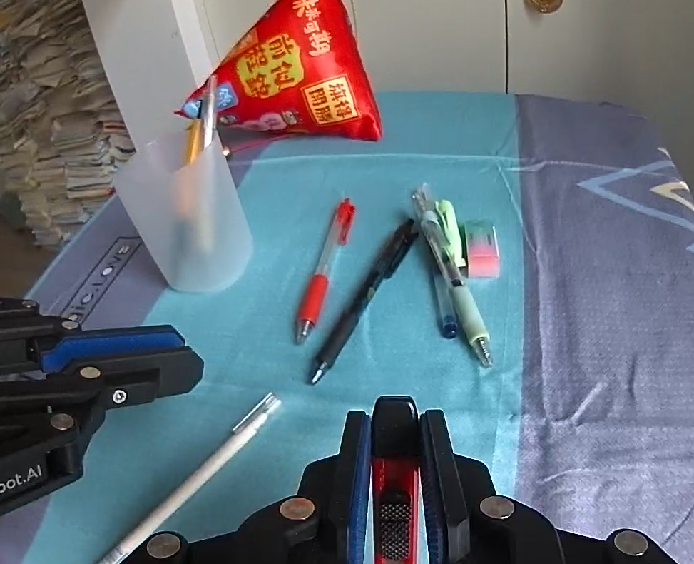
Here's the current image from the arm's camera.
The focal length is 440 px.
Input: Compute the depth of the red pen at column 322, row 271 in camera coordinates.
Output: 0.282 m.
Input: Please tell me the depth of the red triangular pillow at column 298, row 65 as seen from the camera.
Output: 0.379 m.
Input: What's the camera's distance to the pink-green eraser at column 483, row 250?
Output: 0.266 m.
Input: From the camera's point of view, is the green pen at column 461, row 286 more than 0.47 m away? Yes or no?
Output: No.
